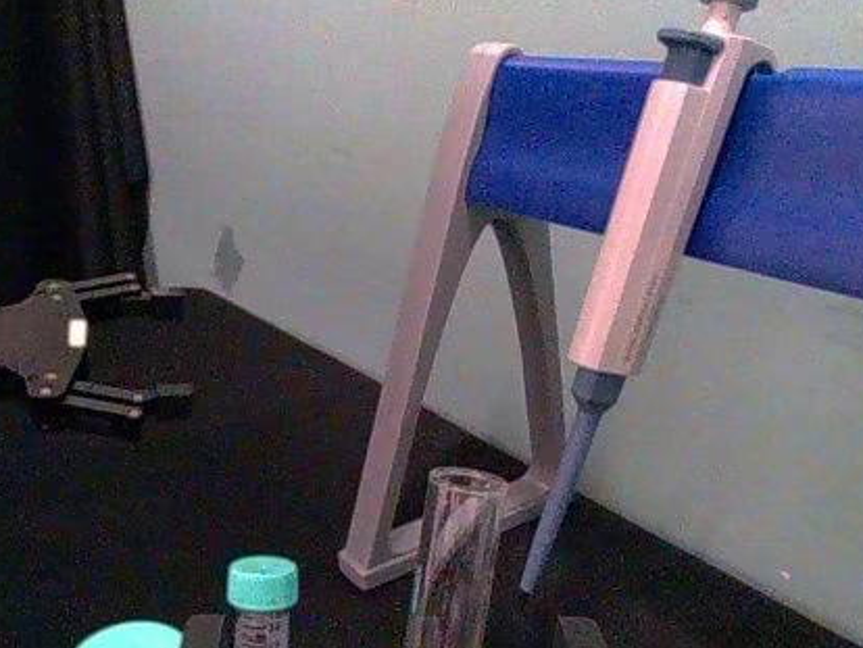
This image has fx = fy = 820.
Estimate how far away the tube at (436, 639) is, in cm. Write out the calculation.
Actual size ≈ 1.8 cm
Edge pixels: (406, 635), (482, 647)
Size in pixels = √((482 - 406)² + (647 - 635)²) = 77 px
Depth = focal length · actual size / size in pixels = 820 · 1.8 / 77 = 19.2 cm
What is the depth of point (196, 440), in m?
0.597
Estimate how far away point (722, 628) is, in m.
0.416
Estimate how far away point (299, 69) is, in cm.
69.6
